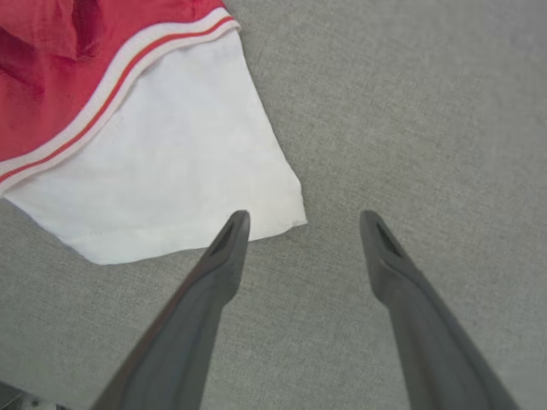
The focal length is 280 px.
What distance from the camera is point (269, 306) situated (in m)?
0.172

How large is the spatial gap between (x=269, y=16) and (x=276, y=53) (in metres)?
0.024

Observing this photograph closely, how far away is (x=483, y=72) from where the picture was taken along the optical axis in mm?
180

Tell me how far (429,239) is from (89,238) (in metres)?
0.208

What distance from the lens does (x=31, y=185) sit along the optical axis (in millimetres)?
162

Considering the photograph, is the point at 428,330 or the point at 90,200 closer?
the point at 428,330

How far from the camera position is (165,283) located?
0.170 metres

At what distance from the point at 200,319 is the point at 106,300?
13.2cm

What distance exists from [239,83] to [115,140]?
78 mm

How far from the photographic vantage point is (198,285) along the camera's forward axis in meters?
0.076

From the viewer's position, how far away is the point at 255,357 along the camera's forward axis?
6.83 inches

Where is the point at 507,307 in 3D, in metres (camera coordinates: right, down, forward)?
(0.167, 0.074, 0.179)

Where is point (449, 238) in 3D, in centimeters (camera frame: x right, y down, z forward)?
(11.8, 2.3, 17.5)

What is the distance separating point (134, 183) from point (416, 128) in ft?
0.584

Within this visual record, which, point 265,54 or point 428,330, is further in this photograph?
point 265,54

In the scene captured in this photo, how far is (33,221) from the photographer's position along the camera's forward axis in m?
0.168

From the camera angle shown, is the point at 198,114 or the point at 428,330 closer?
the point at 428,330

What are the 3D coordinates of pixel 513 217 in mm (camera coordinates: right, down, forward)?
(171, 9, 179)

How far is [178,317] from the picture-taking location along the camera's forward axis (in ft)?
0.221

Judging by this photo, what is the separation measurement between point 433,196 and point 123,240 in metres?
0.194

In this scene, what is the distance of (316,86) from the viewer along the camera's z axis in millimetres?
171
